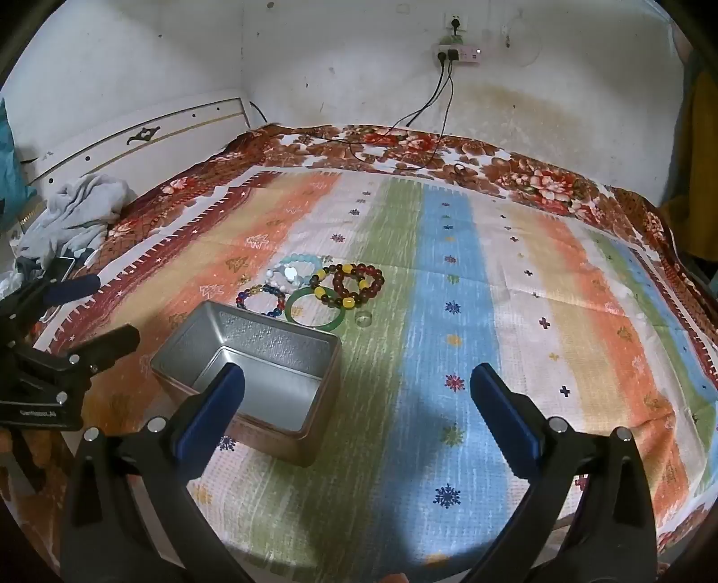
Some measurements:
Of point x=476, y=131 and point x=358, y=350, the camera is farther from point x=476, y=131.
From the lens, point x=167, y=440 is about 6 cm away.
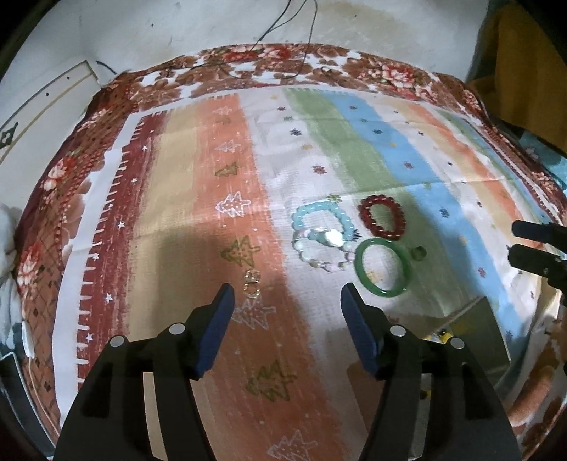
Of point x=288, y=278 and point x=443, y=172, the camera is farther from point x=443, y=172.
From the lens, point x=281, y=184 is about 29 cm away.
